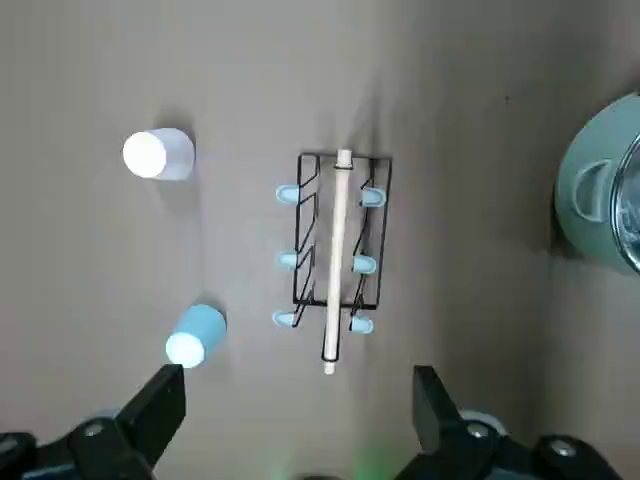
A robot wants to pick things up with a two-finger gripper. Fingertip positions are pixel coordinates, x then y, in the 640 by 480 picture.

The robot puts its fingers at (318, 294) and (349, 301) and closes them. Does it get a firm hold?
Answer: Yes

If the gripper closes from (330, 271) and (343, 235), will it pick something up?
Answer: No

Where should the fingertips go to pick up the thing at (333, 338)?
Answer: [[320, 271], [350, 273]]

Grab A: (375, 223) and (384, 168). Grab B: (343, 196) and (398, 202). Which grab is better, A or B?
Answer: A

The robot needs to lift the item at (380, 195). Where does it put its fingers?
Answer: [[369, 215], [377, 174]]

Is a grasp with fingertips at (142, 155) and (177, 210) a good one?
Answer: No

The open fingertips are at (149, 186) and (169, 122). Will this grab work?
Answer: Yes

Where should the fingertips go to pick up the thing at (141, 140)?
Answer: [[155, 121], [161, 186]]

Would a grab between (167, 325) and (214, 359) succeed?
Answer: Yes

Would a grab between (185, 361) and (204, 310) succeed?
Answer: Yes

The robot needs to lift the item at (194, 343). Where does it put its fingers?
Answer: [[172, 320], [218, 353]]

